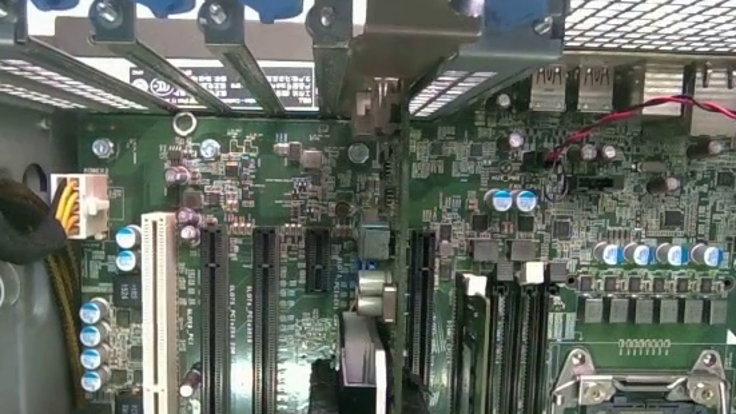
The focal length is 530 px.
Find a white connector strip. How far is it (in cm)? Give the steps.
Location: (155, 318)
Edge pixels: (142, 325), (177, 324)
Span in pixels = √((177 − 142)² + (325 − 324)²) = 35 px
True span ≈ 1.3 cm
Distance from the camera = focal length × true span ÷ span in pixels = 530 × 1.3 ÷ 35 = 19.7 cm
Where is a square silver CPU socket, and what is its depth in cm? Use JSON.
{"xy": [640, 409], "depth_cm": 21.7}
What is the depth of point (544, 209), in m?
0.211
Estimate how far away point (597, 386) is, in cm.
21.3
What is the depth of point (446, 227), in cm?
21.1
